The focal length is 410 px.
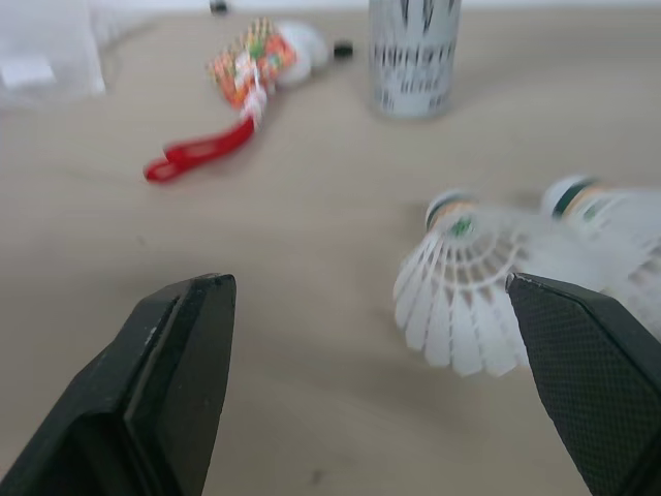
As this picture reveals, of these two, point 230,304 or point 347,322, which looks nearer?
point 230,304

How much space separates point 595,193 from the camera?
7.06 inches

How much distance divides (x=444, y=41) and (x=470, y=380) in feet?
0.71

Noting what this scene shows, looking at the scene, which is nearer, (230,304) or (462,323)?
(230,304)

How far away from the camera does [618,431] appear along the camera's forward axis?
63 mm

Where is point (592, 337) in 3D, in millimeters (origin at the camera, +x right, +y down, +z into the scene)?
(45, 16, 69)

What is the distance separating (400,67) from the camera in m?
0.25

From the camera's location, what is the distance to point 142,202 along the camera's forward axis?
22.4 cm

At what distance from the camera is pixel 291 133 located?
0.27 metres

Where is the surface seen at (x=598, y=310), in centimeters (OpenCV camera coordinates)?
(4.8, 1.1, 7.1)

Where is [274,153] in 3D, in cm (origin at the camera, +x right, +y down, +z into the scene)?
(-3.6, -5.9, 25.2)

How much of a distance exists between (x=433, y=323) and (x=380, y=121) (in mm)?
166

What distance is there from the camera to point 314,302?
15.9cm

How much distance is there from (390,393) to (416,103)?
0.676 ft

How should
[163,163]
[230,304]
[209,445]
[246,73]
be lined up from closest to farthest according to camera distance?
[209,445]
[230,304]
[163,163]
[246,73]

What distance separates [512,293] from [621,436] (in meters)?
0.04

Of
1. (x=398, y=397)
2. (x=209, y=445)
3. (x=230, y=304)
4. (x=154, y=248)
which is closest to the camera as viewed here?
(x=209, y=445)

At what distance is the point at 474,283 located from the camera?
16.1 cm

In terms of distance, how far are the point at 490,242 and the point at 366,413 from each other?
89 mm

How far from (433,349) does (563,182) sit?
0.11m

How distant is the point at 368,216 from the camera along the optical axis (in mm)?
196

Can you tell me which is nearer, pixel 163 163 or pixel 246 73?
pixel 163 163

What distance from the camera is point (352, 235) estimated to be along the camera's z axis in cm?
18.7
